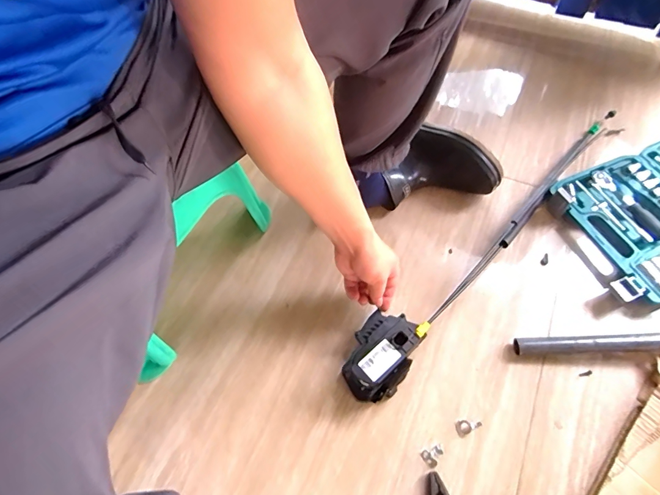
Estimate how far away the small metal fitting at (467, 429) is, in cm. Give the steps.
Edge pixels: (458, 435), (480, 421)
Physical span: about 3.6 cm
Apparent span = sqrt((480 - 458)^2 + (435 - 421)^2) = 26 px
Focal length: about 380 px
Distance from the camera = focal length * physical span / apparent span = 380 * 3.6 / 26 = 52.6 cm
